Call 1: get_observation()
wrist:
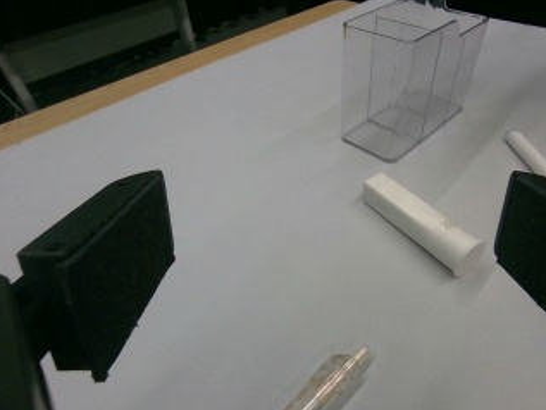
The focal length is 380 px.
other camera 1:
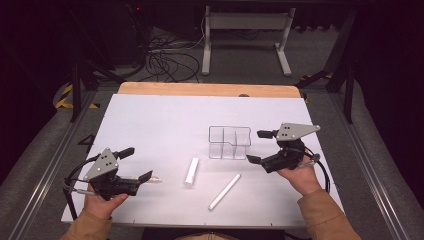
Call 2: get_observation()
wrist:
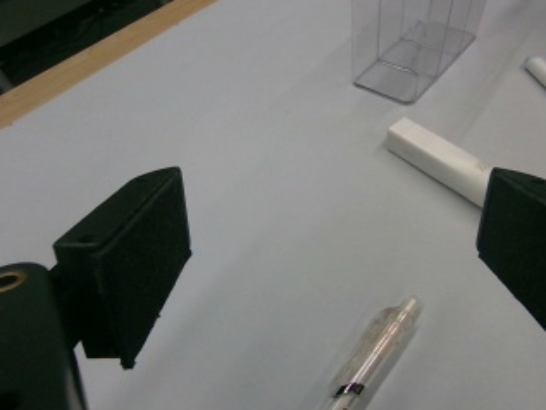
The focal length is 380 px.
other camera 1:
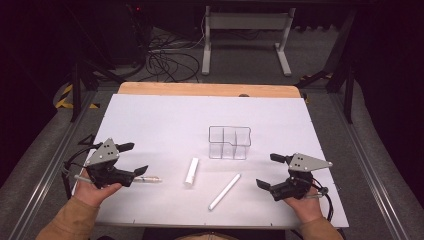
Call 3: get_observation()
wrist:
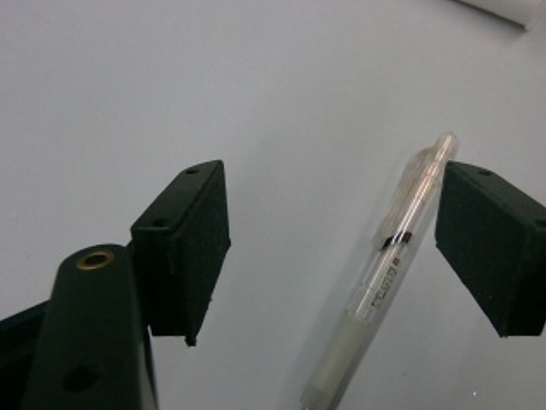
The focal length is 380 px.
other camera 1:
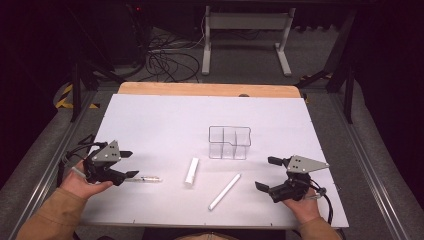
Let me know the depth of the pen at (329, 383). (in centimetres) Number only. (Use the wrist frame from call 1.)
18.6
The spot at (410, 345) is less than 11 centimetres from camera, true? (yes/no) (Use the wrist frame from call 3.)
No.
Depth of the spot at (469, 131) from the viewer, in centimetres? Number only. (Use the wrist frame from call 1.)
33.5
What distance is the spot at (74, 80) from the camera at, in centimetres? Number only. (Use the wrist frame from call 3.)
25.4
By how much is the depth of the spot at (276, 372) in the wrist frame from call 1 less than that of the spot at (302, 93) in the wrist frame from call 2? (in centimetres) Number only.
13.2
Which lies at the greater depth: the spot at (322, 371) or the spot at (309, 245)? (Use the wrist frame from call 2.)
spot at (309, 245)
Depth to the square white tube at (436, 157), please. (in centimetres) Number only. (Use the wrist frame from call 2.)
23.3
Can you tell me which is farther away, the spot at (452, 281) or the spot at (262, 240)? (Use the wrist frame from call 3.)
spot at (262, 240)
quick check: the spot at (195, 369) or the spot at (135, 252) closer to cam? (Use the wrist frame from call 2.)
spot at (135, 252)
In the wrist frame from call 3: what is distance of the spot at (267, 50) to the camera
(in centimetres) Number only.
22.4
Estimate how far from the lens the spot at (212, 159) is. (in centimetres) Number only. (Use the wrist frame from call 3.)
20.8
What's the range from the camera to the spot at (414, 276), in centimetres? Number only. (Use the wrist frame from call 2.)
20.9
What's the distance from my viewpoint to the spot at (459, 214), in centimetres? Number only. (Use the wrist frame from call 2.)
22.8
